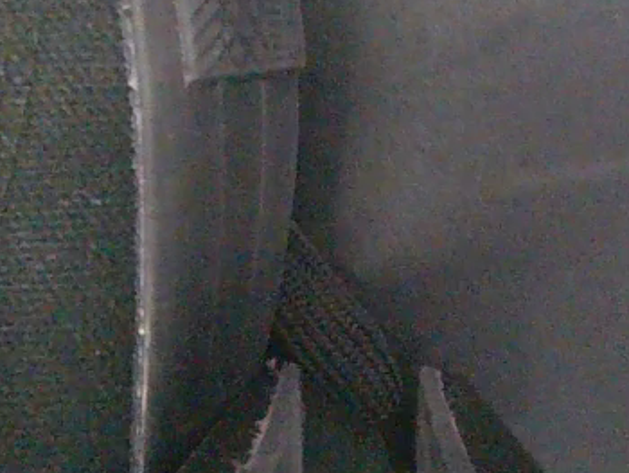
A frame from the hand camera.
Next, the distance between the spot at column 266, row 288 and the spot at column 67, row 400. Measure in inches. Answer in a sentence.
I get 1 inch.
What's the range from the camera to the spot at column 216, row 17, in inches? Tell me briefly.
Around 3 inches.
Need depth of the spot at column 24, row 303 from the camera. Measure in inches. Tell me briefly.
Somewhere near 3 inches.
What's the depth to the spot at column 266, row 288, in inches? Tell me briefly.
Approximately 3 inches.
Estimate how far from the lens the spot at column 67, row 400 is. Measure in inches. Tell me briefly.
Around 3 inches.
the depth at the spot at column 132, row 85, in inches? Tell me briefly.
Roughly 3 inches.
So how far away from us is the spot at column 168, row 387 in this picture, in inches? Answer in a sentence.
I'd estimate 3 inches.
